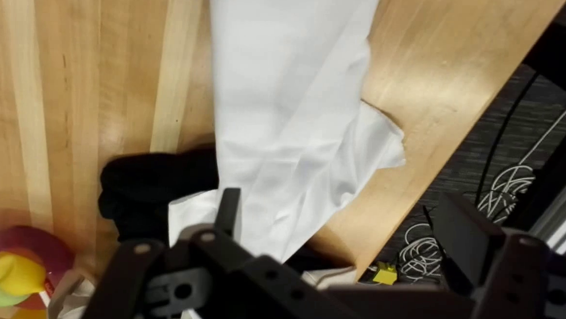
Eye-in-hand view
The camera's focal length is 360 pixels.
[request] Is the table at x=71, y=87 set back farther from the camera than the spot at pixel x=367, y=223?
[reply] no
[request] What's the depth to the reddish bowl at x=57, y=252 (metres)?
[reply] 0.432 m
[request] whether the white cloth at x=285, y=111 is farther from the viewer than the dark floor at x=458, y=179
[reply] no
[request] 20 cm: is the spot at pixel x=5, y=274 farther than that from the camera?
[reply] yes
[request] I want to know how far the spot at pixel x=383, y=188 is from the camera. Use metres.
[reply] 0.374 m
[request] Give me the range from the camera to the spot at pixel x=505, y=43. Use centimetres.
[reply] 29.1 cm
